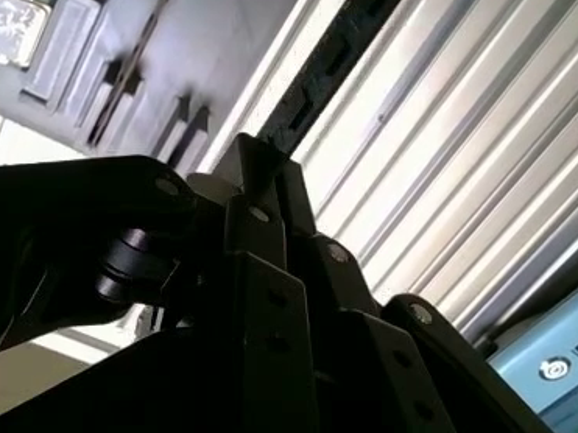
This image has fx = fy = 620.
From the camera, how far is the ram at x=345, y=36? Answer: 145 millimetres
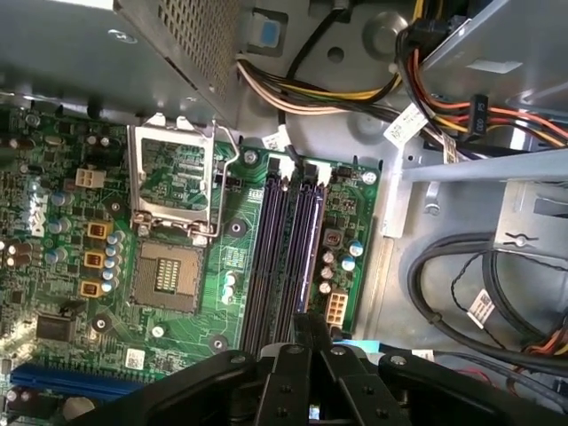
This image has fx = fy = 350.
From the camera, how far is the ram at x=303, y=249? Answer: 210 millimetres
